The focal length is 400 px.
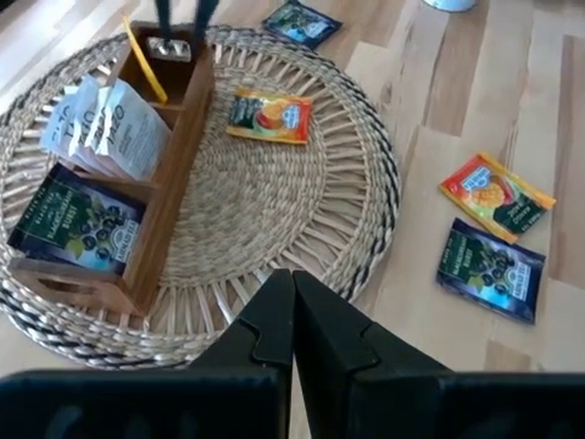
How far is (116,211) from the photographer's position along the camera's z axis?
275 millimetres

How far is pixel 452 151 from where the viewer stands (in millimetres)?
391

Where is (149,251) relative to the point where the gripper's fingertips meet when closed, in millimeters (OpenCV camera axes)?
(-104, 3, 166)

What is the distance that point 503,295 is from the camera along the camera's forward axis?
315 mm

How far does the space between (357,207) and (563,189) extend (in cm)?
19.5

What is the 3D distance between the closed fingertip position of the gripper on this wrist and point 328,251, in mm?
213

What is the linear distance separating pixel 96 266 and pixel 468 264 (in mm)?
281

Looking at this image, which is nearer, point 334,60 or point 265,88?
point 265,88

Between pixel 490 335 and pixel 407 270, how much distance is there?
7.4cm

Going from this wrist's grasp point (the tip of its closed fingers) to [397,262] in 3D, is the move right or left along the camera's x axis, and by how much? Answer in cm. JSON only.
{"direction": "right", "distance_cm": 8.3}

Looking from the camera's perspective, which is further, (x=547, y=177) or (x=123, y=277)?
(x=547, y=177)

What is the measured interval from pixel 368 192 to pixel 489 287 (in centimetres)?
12.0

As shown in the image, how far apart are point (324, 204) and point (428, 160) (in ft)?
0.379

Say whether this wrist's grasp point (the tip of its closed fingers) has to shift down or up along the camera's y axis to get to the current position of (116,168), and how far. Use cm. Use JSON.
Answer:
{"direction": "up", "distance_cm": 5.6}

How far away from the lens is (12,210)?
31.4 cm

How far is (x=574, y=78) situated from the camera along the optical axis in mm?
461

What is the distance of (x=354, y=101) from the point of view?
1.322ft

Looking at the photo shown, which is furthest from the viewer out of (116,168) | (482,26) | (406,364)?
(482,26)

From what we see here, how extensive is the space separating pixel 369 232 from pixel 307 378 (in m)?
0.255

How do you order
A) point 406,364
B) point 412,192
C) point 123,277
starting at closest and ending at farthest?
point 406,364 → point 123,277 → point 412,192

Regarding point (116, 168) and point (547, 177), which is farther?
point (547, 177)

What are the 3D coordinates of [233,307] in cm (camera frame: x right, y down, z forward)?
(-4.4, 6.6, 29.0)

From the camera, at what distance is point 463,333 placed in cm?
29.9

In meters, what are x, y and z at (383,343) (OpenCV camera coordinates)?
(0.015, 0.021, 0.068)

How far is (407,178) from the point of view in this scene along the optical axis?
37.0cm

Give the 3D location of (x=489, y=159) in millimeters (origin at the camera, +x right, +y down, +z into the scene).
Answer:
(183, -56, 383)

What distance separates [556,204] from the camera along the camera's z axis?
368 millimetres
